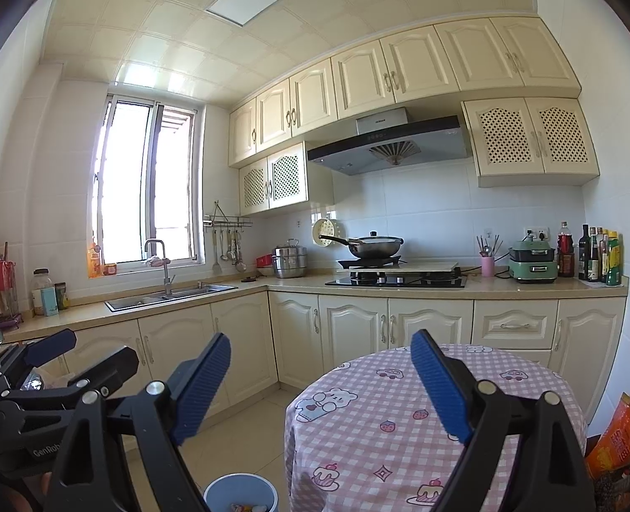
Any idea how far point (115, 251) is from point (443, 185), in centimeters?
Just about 227.7 cm.
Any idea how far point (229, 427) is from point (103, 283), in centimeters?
Just about 120.9 cm.
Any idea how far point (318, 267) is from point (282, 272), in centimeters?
Just about 31.6 cm.
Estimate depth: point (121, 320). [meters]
Close to 0.898 m.
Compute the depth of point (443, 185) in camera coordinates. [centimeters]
Roughly 148.7 cm.
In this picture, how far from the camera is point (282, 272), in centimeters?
196.8 cm.
